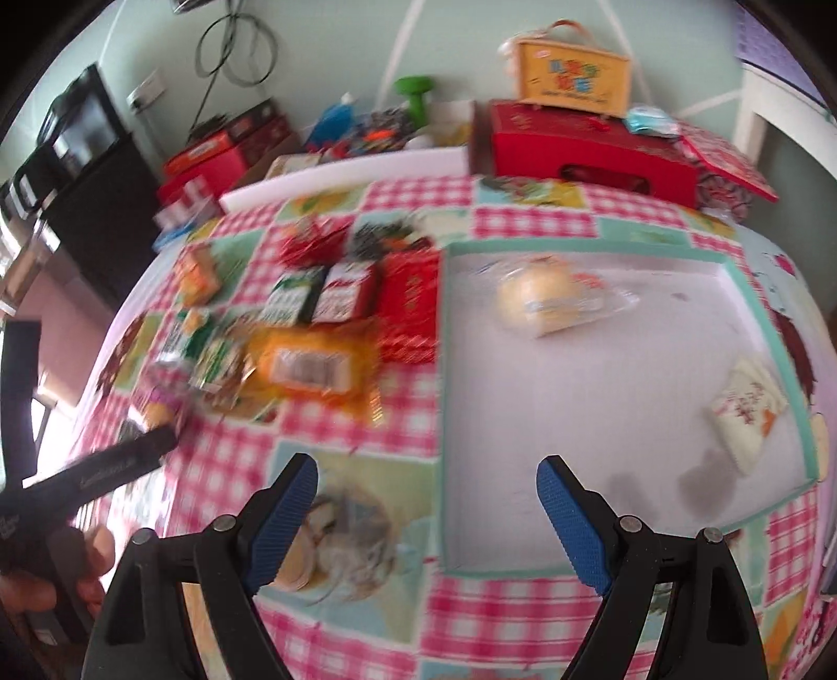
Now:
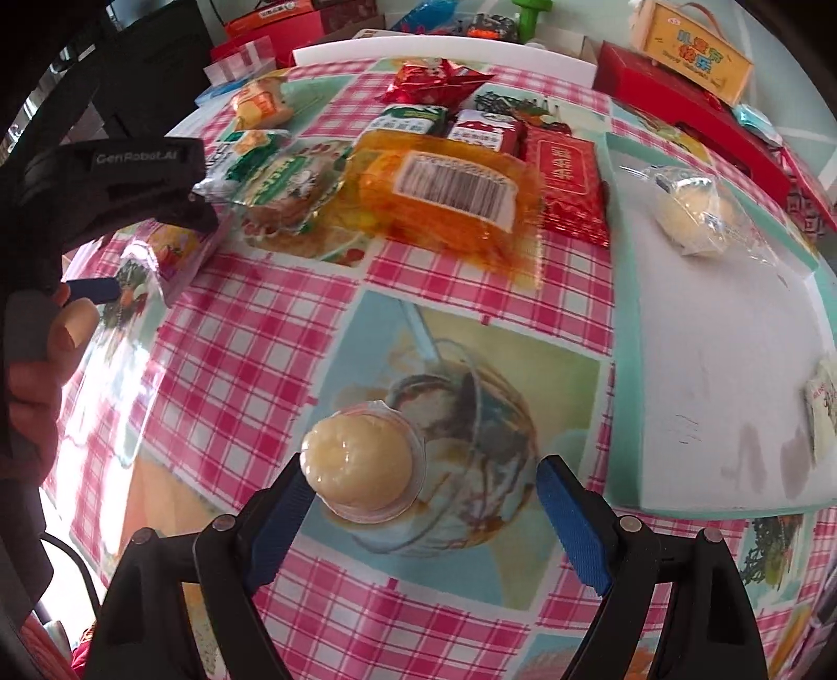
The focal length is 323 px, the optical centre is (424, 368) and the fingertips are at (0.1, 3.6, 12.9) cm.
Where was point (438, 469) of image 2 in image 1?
[331, 552]
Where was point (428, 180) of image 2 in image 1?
[289, 369]
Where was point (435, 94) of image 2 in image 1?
[311, 256]
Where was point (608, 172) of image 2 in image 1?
[444, 291]
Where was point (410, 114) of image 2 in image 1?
[294, 284]
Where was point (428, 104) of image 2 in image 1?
[307, 268]
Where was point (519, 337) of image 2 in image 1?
[375, 459]
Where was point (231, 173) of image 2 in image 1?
[186, 352]
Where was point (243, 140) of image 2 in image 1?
[189, 319]
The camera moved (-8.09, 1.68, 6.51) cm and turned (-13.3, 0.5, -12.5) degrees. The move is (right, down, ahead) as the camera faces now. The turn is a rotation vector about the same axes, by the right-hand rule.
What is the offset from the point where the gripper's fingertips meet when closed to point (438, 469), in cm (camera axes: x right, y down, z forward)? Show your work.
In image 1: (331, 552)
Lens distortion: too large to triangulate
Estimated depth ≈ 12.2 cm
Right of the camera ≈ 0.5 cm
Down from the camera ≈ 4.0 cm
Offset = (right, down, depth) - fingertips = (0.5, 4.0, 12.2) - (0.1, 3.6, 12.9) = (0.4, 0.4, -0.7) cm
Between the fingers? yes
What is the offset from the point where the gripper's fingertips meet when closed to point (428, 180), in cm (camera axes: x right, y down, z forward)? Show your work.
In image 1: (289, 369)
Lens distortion: too large to triangulate
Estimated depth ≈ 11.7 cm
Right of the camera ≈ 0.2 cm
Down from the camera ≈ -7.8 cm
Offset = (right, down, depth) - fingertips = (0.2, -7.8, 11.7) - (0.1, 3.6, 12.9) = (0.1, -11.4, -1.2) cm
Between the fingers? no
